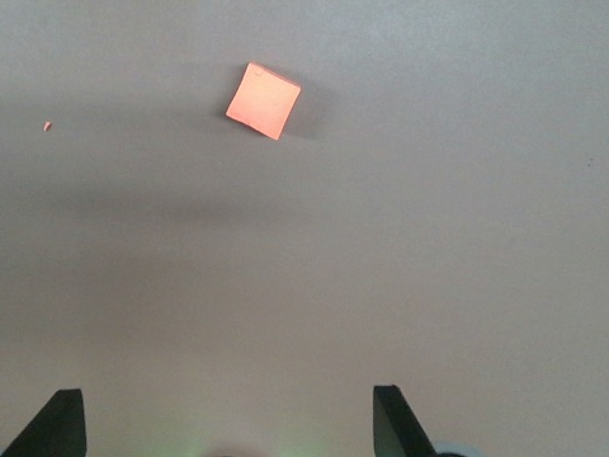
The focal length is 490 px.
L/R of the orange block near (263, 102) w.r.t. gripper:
right
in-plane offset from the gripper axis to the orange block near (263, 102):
right 1.6 cm, up 13.8 cm
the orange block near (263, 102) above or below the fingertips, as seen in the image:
above
